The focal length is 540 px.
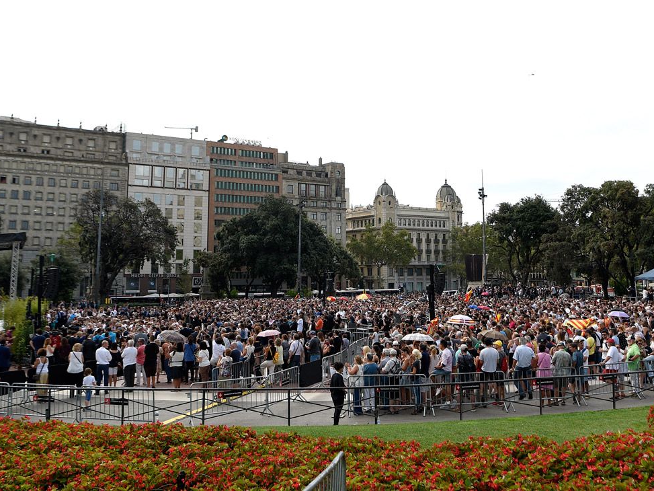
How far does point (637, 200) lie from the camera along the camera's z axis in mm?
43629

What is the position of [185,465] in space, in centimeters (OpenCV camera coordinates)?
(-152, 238, 598)

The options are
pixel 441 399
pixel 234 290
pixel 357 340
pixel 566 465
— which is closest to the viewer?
pixel 566 465

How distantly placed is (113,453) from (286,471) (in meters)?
2.34

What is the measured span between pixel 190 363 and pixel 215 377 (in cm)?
146

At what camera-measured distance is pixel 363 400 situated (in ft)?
38.8

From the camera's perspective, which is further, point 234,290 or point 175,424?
point 234,290

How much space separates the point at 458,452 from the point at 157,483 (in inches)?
128

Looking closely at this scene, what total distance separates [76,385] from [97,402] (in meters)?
1.80

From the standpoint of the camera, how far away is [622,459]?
5300 mm

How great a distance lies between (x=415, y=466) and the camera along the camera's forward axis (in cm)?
563

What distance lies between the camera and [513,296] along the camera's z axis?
46826mm

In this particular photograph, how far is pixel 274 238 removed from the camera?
215 ft

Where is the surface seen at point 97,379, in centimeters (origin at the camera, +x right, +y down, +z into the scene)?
(-646, 379, 1574)

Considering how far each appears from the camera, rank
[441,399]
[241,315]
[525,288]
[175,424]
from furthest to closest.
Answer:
[525,288], [241,315], [441,399], [175,424]

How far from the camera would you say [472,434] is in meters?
8.85

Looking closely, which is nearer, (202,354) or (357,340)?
(202,354)

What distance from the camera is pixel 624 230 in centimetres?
4383

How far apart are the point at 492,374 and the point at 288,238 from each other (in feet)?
180

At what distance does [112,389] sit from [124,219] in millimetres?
50948

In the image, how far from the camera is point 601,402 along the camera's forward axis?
39.2 ft

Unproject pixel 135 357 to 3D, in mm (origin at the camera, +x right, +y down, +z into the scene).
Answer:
(-5293, 3111, 15416)

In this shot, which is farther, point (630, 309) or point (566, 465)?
point (630, 309)
